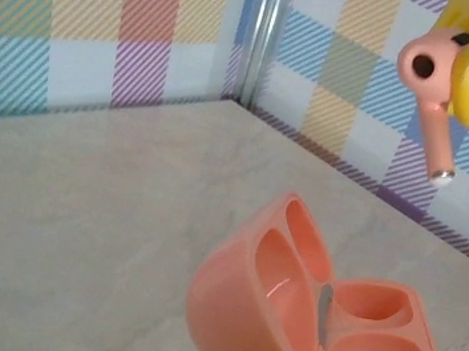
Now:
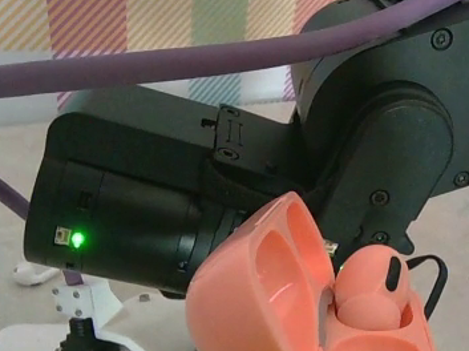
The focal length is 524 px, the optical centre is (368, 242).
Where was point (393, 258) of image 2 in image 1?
moved
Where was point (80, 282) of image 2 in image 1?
out of view
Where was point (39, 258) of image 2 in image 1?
moved
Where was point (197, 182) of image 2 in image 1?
out of view
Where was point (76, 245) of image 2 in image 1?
out of view
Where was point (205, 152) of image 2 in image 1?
moved
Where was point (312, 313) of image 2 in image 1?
moved
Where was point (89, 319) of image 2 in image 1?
out of view
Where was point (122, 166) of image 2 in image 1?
out of view
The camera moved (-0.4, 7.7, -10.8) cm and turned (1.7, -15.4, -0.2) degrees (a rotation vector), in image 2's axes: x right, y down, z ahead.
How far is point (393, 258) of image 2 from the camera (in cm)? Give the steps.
In image 1: it moved, so can't triangulate
Depth by eye ≈ 10.4 cm
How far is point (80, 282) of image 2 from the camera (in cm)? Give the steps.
In image 1: out of view, so can't triangulate
Depth by eye ≈ 24.7 cm
